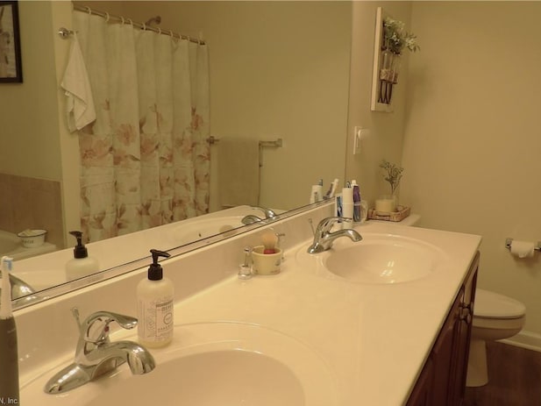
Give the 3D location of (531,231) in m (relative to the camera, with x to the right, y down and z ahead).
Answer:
(1.50, 0.17, 2.45)

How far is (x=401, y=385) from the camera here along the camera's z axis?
719 mm

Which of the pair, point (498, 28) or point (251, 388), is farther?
point (498, 28)

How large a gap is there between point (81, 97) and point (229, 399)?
0.69m

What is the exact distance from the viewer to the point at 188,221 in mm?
1171

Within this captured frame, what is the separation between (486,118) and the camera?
2.50m

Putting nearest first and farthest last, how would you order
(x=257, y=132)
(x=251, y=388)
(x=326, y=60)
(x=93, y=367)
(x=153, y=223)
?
1. (x=93, y=367)
2. (x=251, y=388)
3. (x=153, y=223)
4. (x=257, y=132)
5. (x=326, y=60)

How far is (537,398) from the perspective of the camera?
6.90ft

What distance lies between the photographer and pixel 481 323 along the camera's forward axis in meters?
2.00

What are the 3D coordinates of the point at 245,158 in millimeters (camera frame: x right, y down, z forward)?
(-85, -149, 1409)

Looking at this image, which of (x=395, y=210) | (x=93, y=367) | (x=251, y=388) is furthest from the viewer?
(x=395, y=210)

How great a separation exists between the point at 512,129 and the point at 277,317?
2123mm

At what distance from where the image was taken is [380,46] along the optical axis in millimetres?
2072

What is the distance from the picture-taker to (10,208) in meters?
0.76

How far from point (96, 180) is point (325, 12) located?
124cm

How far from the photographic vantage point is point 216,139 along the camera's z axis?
4.23ft

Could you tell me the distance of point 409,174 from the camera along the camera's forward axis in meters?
2.78

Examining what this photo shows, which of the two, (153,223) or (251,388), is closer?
(251,388)

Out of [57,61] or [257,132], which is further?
[257,132]

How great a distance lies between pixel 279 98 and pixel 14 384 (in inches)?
49.6

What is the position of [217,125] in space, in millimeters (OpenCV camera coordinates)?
(-162, -234, 1282)

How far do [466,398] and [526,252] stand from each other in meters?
0.89

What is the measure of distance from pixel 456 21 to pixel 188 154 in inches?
81.8
